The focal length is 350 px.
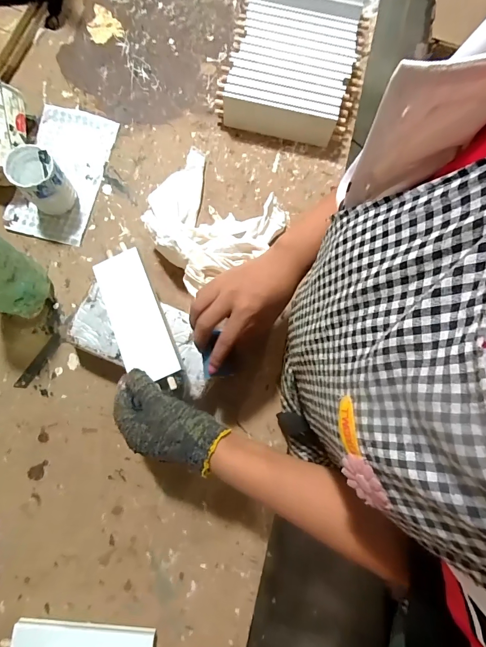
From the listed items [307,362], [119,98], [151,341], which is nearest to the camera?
[307,362]

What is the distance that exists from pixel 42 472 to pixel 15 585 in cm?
14.2

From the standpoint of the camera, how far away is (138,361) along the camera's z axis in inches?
17.23

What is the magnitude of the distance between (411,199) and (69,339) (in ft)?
1.392

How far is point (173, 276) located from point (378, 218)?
0.359 m

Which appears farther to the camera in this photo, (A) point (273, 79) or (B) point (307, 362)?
(A) point (273, 79)

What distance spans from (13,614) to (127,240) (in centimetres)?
53.5

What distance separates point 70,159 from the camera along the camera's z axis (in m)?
0.570

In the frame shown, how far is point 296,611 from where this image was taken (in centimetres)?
122.8

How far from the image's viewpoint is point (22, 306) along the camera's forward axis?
486mm

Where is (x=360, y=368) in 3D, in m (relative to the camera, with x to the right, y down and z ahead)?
(0.082, 0.031, 0.247)

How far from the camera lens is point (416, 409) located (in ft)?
0.652

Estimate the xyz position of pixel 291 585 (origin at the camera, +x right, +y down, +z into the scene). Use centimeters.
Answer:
(17.4, 94.0, 126.4)

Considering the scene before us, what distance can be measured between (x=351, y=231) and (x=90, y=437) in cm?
44.3

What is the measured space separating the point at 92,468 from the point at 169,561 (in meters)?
0.164

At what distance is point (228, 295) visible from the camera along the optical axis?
38.1 centimetres

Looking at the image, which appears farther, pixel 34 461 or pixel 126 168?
pixel 126 168

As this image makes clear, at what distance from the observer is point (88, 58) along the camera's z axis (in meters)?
0.618

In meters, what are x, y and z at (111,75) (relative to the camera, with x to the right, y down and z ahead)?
(-0.234, -0.439, 0.614)

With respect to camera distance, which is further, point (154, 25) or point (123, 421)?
point (154, 25)

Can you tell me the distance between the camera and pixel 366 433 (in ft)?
0.775

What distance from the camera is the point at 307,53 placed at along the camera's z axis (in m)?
0.555

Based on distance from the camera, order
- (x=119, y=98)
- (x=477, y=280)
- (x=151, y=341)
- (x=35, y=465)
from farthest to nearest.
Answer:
1. (x=119, y=98)
2. (x=35, y=465)
3. (x=151, y=341)
4. (x=477, y=280)
